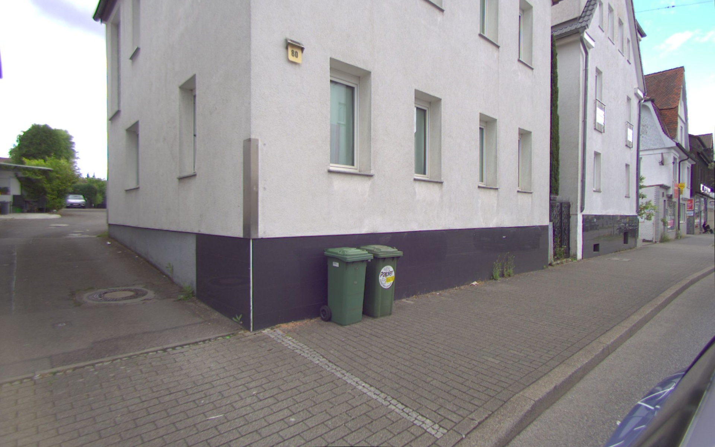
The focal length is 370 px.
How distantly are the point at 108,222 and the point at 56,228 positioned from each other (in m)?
4.87

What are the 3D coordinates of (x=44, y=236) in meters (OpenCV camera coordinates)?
(-9.48, 0.52, 11.36)

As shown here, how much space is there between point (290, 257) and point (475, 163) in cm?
463

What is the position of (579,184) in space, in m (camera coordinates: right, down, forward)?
(7.47, -1.08, 12.16)

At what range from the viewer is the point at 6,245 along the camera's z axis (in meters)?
9.05

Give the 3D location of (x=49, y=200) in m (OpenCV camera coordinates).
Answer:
(-17.17, -0.99, 20.92)

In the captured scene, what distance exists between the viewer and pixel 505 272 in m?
8.43

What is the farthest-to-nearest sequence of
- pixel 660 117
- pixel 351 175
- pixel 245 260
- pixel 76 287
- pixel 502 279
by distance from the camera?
pixel 660 117 → pixel 502 279 → pixel 76 287 → pixel 351 175 → pixel 245 260

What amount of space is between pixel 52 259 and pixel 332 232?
6412mm

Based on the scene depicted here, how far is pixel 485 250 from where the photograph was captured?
7.80 metres

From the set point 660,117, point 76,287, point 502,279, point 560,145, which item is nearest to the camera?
point 76,287

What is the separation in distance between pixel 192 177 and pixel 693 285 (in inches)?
425

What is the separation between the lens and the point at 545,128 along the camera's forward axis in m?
9.76

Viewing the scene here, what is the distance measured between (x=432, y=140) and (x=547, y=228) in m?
5.12

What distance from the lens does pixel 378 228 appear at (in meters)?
5.70

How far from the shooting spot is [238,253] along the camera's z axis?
14.9 ft

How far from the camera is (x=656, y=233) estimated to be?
74.4 ft

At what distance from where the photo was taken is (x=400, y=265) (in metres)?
6.00

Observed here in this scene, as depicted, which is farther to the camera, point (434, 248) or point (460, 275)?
point (460, 275)

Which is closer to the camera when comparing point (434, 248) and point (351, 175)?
point (351, 175)

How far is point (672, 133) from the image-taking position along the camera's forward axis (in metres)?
23.7

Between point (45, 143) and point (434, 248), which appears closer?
point (434, 248)

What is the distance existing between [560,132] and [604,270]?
5.00 m
